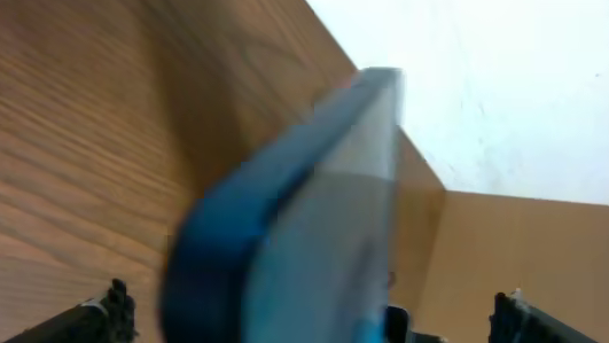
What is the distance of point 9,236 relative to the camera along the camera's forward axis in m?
0.247

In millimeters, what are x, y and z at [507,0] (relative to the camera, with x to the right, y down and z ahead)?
(198, -167, 360)

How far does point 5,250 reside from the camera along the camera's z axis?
0.808 feet

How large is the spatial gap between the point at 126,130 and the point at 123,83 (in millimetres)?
36

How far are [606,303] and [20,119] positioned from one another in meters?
0.853

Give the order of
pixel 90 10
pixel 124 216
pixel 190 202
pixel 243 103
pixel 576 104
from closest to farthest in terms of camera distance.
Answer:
pixel 90 10 → pixel 124 216 → pixel 190 202 → pixel 243 103 → pixel 576 104

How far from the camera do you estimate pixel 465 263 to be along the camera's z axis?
0.799 metres

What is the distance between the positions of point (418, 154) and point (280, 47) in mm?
429

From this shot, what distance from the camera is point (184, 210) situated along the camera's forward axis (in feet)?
1.140

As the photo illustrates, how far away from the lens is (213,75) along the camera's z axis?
14.20 inches

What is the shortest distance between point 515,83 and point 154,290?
47.8 cm

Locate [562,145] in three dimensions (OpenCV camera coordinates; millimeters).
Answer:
(400, -41, 560)

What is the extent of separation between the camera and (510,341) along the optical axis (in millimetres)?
84

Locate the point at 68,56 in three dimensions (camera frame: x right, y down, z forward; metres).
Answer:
(-0.164, -0.080, 0.266)

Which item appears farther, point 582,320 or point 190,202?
point 582,320

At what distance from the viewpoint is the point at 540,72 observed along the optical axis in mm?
435

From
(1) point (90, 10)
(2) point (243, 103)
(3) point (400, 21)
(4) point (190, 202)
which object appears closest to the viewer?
(1) point (90, 10)

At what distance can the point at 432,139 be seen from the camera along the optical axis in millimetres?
687

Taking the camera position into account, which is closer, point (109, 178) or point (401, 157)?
point (109, 178)

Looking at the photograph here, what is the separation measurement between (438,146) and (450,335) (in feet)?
1.296

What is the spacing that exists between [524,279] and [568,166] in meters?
0.245

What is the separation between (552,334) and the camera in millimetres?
70

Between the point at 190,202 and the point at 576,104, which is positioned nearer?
the point at 190,202
